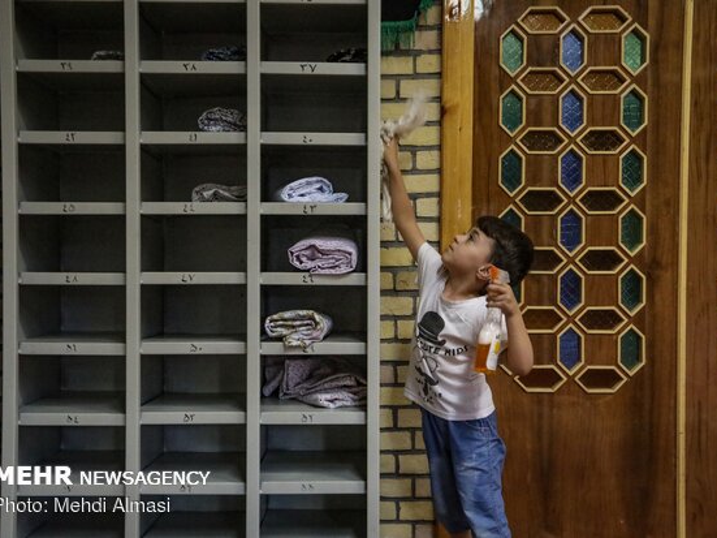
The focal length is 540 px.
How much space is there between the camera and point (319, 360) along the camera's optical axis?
2.20 meters

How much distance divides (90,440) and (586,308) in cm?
225

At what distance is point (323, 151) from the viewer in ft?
7.35

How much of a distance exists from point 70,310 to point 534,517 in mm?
2224

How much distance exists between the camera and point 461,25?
7.42 feet

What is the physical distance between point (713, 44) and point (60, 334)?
9.98ft

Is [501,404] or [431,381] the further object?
[501,404]

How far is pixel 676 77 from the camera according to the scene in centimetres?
229

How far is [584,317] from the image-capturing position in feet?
7.69

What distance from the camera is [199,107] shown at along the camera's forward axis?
7.76ft

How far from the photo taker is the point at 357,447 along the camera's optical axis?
237cm

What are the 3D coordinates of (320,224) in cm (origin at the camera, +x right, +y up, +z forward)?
(-16, 18, 225)

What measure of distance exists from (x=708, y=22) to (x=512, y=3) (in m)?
0.85

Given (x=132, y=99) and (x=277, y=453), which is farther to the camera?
(x=277, y=453)

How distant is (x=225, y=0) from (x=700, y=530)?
2925 mm

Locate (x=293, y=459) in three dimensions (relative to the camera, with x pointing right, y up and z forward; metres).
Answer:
(-0.27, -0.79, 2.25)

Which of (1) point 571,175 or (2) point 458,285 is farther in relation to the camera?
(1) point 571,175

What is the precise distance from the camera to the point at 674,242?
231cm

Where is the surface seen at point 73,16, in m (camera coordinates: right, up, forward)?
(-1.15, 1.02, 2.20)

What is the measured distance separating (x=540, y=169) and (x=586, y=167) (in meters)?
0.19

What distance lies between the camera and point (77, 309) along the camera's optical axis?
2.38 metres
